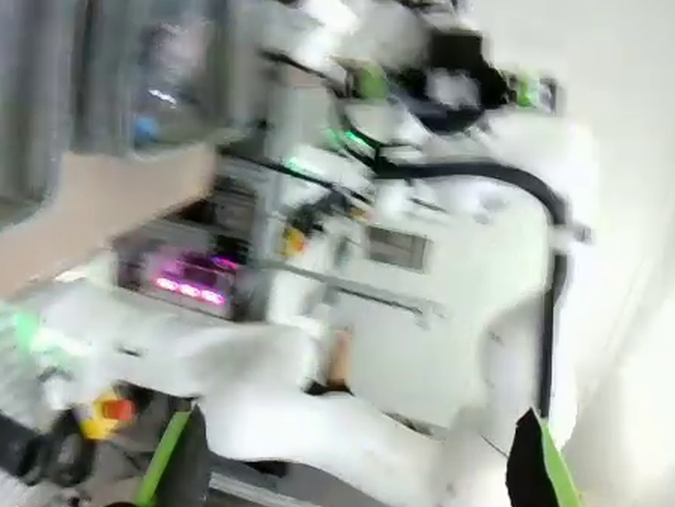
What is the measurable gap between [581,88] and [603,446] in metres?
2.14

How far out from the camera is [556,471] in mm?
106

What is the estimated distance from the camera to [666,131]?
2.84 m

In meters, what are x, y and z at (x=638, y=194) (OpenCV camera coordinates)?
(1.839, -0.383, 2.991)

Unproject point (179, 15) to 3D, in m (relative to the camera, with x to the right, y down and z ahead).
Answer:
(-0.195, -0.298, 0.618)

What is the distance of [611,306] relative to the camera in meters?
3.21

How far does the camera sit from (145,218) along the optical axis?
0.71 m

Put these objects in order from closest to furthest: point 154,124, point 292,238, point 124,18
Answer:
point 124,18, point 154,124, point 292,238

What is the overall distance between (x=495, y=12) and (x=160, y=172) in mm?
2882

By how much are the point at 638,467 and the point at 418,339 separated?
1.69 metres

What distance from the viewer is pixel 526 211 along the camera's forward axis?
320.5 cm

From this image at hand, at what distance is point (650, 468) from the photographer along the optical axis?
2270mm

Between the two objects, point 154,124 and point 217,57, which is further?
point 217,57

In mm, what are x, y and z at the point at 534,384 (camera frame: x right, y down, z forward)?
(222, 145, 574)

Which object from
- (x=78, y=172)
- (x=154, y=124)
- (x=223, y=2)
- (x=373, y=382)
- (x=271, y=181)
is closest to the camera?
(x=78, y=172)

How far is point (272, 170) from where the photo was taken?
175.2 cm

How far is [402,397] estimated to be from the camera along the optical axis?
381.1 cm

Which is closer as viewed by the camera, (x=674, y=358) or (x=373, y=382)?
(x=674, y=358)

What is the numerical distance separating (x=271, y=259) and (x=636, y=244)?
241.5cm

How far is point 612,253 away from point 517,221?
0.65m

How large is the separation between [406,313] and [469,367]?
0.58m

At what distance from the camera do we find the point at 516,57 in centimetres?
300.9

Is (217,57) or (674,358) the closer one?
(217,57)
